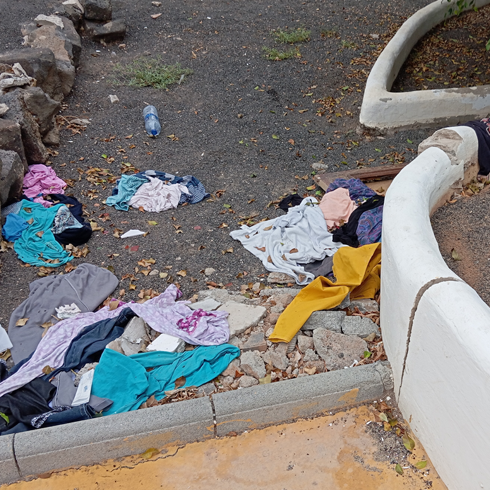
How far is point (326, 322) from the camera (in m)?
3.785
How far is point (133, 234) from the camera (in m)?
4.965
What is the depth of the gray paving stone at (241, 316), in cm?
387.5
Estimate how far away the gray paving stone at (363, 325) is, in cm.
374.4
